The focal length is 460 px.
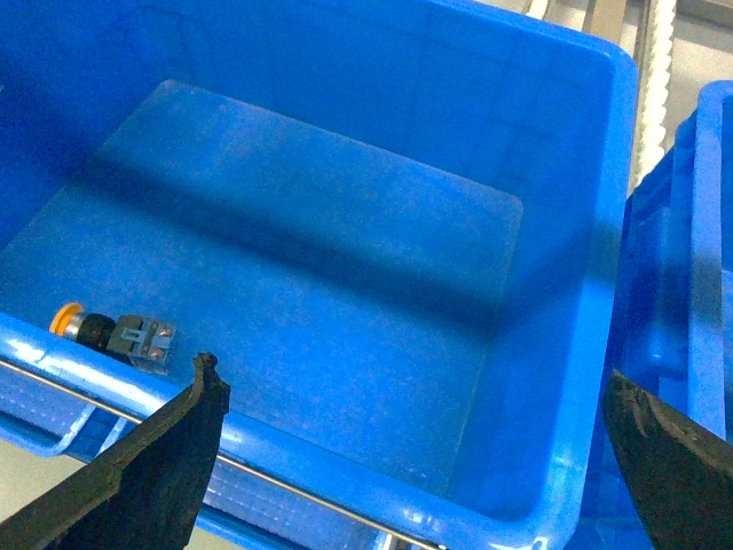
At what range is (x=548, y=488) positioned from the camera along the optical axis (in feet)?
0.571

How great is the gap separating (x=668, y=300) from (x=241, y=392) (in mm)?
280

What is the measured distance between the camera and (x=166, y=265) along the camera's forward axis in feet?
1.255

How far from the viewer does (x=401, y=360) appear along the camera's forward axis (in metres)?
0.361

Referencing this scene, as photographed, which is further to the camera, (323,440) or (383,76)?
(383,76)

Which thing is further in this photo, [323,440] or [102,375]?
[323,440]

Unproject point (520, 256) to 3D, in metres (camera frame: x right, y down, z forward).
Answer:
(0.121, -0.025, 0.378)

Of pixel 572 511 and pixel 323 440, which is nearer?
pixel 572 511

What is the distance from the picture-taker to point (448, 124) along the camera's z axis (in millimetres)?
396

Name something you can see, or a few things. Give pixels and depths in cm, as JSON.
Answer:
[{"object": "blue box", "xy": [596, 172], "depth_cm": 26.3}, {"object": "yellow button", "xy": [109, 332], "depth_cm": 31.1}]

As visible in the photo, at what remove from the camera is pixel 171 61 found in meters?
0.452

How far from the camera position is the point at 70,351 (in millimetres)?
184

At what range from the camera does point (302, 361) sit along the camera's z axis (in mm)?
355

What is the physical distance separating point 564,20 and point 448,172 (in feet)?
1.291

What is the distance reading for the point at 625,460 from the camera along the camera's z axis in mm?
92

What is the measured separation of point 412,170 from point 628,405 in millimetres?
378

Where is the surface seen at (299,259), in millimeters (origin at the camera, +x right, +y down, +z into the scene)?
(-65, -23, 397)

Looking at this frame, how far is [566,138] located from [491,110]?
6.2cm
